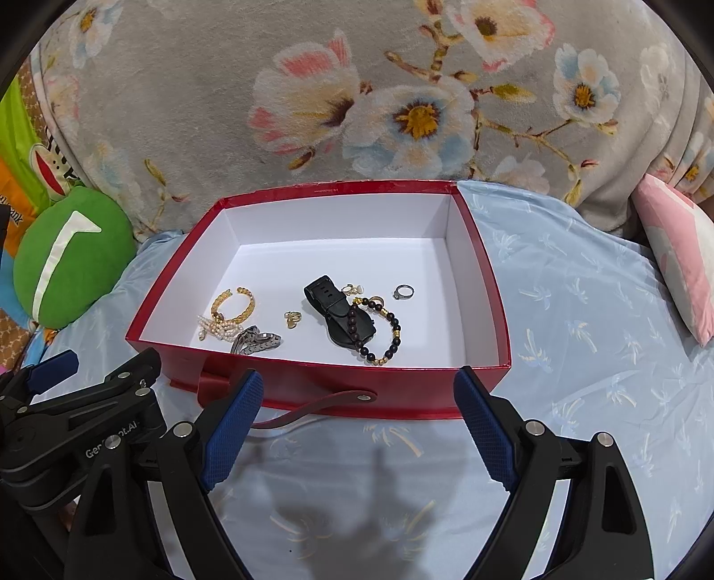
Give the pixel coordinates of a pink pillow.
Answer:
(678,254)

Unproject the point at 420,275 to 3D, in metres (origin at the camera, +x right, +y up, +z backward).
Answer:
(0.075, 0.030, -0.331)

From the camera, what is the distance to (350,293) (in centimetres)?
31.8

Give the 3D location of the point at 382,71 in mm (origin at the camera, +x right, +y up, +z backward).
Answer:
(33, 318, -286)

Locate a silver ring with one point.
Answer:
[403, 292]

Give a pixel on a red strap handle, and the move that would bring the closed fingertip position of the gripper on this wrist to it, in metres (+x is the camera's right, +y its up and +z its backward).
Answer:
(313, 404), offset (-0.033, -0.037, -0.055)

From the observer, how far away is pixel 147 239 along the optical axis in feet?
1.60

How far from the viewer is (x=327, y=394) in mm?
201

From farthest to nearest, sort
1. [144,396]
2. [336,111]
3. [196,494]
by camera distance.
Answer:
[336,111], [144,396], [196,494]

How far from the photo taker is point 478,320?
229mm

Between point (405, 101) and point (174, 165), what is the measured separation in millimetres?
407

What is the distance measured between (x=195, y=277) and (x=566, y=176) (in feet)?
2.10

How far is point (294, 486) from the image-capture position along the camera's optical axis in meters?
0.18

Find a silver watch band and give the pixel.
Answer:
(255, 342)

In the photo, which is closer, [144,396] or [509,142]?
[144,396]

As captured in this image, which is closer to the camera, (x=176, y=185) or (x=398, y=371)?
(x=398, y=371)

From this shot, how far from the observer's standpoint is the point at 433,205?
13.10 inches

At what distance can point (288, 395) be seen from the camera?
214mm

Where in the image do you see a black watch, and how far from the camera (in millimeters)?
(339, 312), 274 millimeters

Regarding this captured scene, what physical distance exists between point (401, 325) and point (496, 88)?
383mm

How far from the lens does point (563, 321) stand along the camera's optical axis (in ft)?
0.91

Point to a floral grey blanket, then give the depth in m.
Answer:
[357, 97], 0.323 m

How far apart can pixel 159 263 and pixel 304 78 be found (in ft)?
1.30
